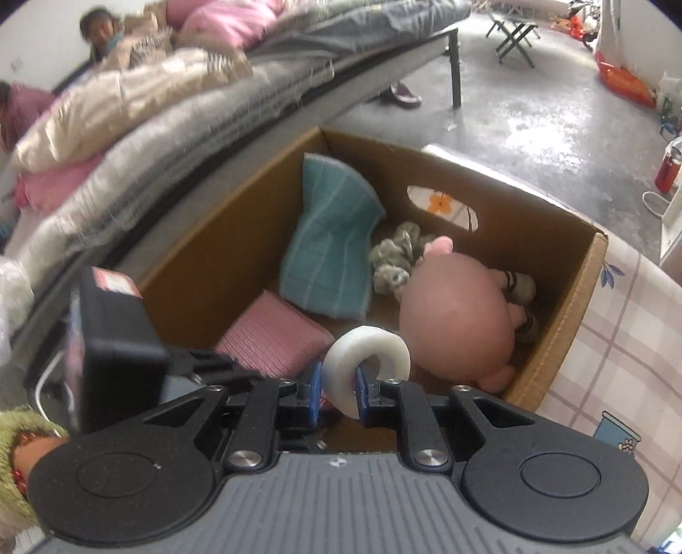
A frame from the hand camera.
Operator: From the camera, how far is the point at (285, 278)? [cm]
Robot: Around 29.7 cm.
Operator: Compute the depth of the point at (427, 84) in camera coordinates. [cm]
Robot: Around 126.3 cm.
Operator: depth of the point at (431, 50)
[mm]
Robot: Around 851 mm.
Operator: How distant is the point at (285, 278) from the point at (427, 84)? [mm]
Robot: Around 1457 mm.
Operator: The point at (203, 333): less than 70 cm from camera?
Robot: Yes.
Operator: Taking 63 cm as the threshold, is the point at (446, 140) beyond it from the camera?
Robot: Yes.
